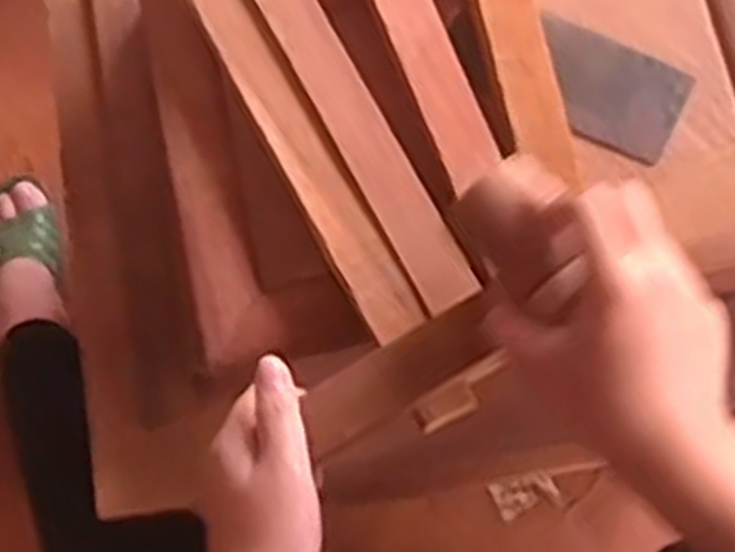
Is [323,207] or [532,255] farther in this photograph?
[323,207]

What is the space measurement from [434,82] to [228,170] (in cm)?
12.8

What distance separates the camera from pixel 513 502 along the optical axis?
3.853 ft

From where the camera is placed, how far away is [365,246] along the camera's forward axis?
0.640m

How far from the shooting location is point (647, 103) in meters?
0.696

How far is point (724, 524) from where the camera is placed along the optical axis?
505 mm

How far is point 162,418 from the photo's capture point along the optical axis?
2.287ft

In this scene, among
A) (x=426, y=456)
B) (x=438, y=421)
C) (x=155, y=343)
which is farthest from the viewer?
(x=426, y=456)

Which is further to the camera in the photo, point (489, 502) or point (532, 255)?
point (489, 502)

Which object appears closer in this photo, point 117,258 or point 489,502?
point 117,258

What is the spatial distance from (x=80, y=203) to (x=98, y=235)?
1.06 inches

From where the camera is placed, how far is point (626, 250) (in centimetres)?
53.2

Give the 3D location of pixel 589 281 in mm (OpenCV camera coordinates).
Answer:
(99, 3, 531)

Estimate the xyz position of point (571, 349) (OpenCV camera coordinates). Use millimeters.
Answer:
(91, 33, 529)

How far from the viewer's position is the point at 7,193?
1215mm

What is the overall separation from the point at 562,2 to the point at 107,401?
1.181 feet

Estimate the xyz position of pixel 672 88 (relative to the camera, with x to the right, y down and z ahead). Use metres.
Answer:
(0.179, -0.110, 0.701)

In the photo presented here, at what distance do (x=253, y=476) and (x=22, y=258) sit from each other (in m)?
0.682

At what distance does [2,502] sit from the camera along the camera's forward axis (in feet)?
3.820

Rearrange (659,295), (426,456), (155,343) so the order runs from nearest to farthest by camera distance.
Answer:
(659,295) → (155,343) → (426,456)

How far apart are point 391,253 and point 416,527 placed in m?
0.601

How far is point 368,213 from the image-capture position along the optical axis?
0.645 m

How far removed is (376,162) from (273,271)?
0.277 ft
